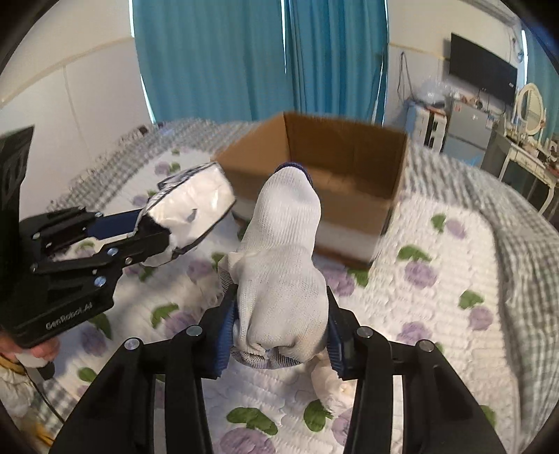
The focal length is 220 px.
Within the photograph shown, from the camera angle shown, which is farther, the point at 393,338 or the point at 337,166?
the point at 337,166

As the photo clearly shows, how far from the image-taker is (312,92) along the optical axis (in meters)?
1.60

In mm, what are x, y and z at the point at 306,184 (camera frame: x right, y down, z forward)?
(19, -33, 141)

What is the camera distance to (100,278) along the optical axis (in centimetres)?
9.2

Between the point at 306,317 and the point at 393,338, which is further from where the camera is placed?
the point at 393,338

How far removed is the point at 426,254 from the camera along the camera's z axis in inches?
9.24

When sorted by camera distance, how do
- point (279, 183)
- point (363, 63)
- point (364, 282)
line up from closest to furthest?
point (279, 183) → point (364, 282) → point (363, 63)

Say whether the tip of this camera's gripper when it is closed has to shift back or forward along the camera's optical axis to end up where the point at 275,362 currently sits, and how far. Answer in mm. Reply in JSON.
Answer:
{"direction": "back", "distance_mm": 36}

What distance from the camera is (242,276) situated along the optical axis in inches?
3.82

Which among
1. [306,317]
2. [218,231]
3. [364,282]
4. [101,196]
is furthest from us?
[101,196]

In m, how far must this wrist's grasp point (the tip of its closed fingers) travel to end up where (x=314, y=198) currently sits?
0.07

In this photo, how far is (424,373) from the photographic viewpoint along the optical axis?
0.158 ft

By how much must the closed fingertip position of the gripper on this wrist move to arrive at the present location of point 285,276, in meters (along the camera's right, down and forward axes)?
(0.002, -0.018, -0.035)

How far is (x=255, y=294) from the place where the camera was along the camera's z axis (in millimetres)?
91

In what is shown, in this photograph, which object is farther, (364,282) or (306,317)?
(364,282)

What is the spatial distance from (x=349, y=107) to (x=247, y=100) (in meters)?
0.94

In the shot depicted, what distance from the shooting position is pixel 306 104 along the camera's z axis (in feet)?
5.54

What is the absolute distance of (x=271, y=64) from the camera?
125.2cm

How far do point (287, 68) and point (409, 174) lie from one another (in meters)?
1.72

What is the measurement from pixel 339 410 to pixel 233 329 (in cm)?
12.0

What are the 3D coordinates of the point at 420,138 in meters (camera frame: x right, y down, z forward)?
(1.004, -0.677, 1.174)

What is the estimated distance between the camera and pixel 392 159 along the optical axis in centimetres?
27.9

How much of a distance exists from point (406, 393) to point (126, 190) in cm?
52.7

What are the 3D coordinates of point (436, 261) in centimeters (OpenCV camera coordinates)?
(20.6, 3.6, 22.5)

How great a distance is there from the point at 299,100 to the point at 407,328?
1.98 metres

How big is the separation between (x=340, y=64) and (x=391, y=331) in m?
1.97

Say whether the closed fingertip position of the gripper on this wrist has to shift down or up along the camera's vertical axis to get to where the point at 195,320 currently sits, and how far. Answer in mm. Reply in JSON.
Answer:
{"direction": "down", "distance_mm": 61}
